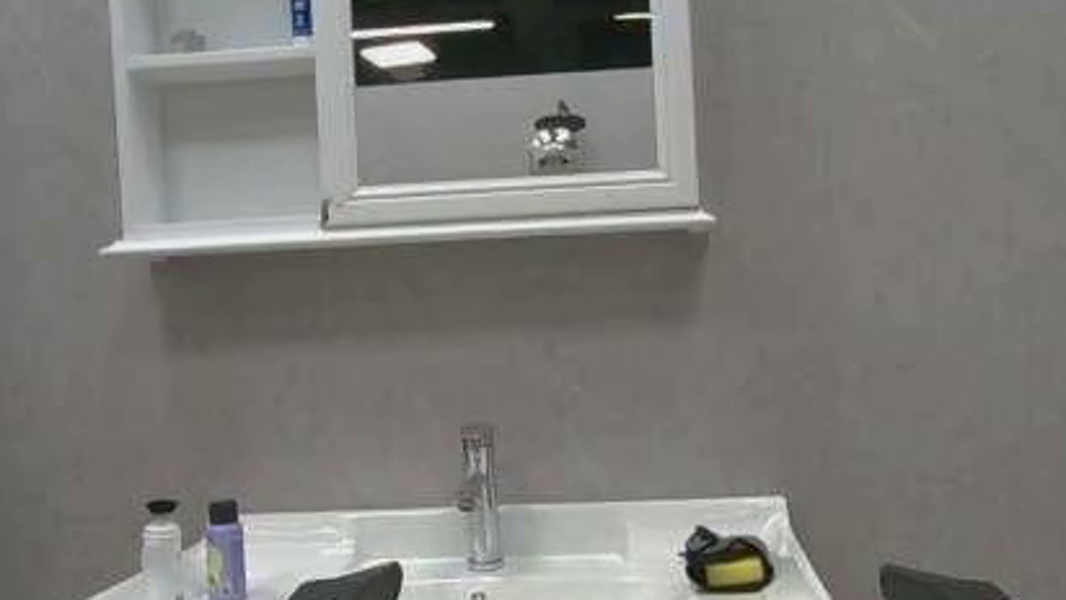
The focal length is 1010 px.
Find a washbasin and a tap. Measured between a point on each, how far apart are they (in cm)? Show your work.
Washbasin: pixel (591, 596), depth: about 128.0 cm
Tap: pixel (477, 497), depth: about 131.8 cm
Offset across the image: about 19.0 cm
Depth offset = 131.8 - 128.0 = 3.8 cm
Straight-line distance = sqrt(offset across the image^2 + depth offset^2) = sqrt(19.0^2 + 3.8^2) = 19.4 cm
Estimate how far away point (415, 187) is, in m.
1.295
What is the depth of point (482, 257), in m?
1.396
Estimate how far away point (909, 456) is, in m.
1.381
